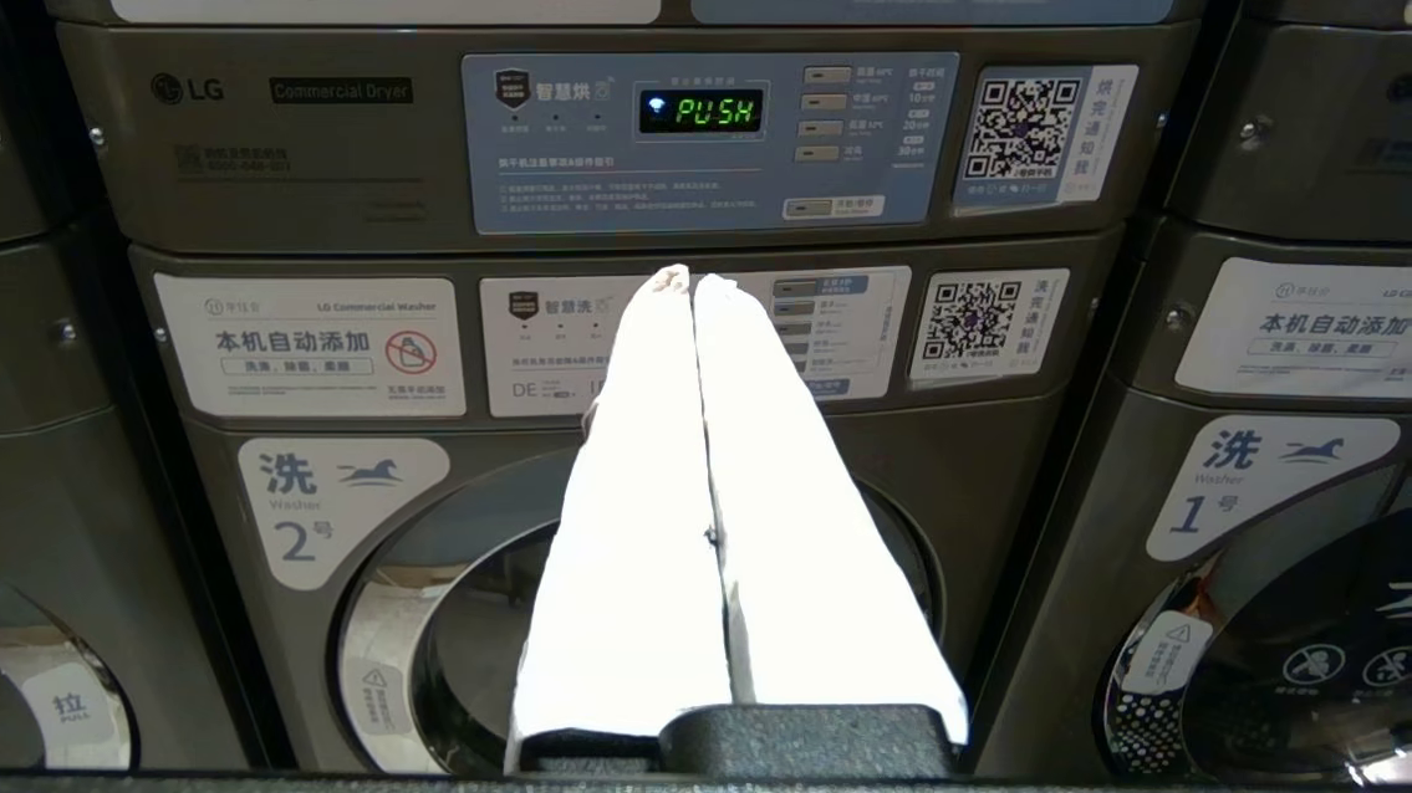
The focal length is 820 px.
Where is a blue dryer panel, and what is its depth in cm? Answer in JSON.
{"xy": [692, 139], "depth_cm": 47.0}
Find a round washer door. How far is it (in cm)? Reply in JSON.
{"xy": [467, 633], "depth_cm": 69.3}
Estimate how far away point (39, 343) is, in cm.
54.0
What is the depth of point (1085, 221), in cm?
53.5
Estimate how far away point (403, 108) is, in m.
0.449
